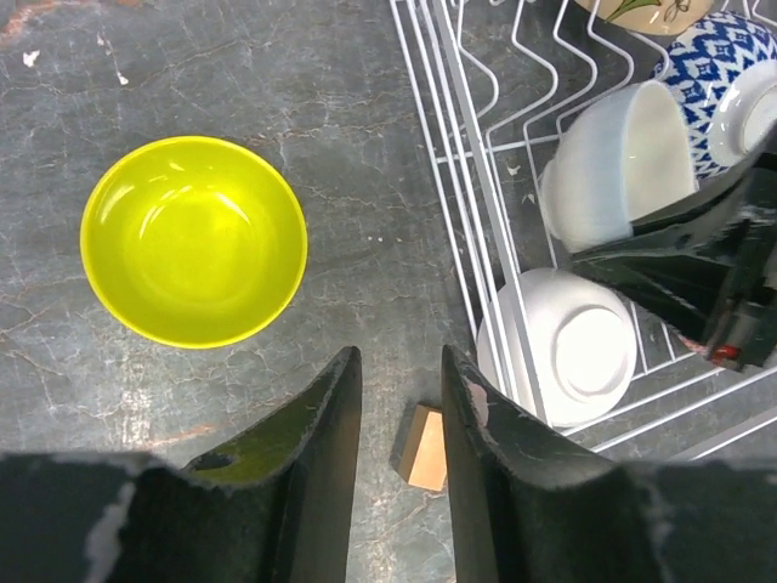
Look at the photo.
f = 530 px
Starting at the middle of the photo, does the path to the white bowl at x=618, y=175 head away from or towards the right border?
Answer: towards
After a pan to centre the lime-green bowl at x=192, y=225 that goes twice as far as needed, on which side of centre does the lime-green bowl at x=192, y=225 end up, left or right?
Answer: right
